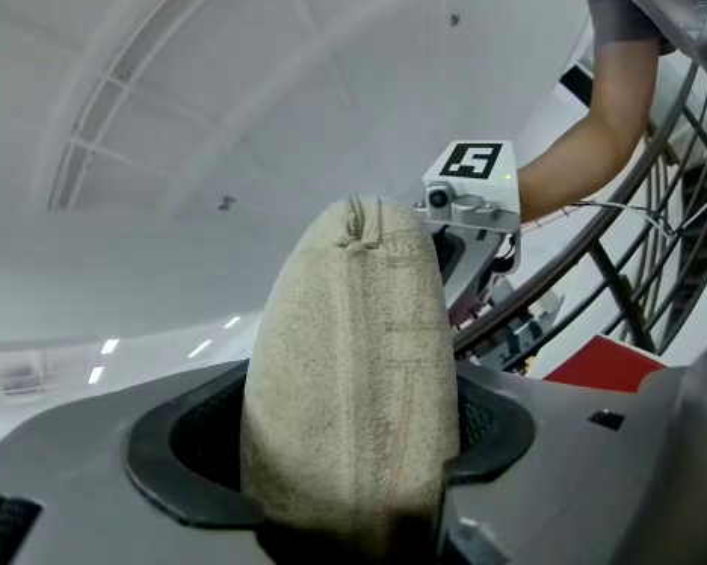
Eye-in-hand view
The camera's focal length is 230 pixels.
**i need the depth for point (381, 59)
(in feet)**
~7.9 feet

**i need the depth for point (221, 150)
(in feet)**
~7.7 feet

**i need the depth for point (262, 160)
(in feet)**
~9.6 feet

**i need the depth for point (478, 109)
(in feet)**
~14.1 feet

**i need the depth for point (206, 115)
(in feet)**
~6.0 feet

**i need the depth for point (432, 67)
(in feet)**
~9.4 feet

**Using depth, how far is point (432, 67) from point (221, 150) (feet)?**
~12.5 feet

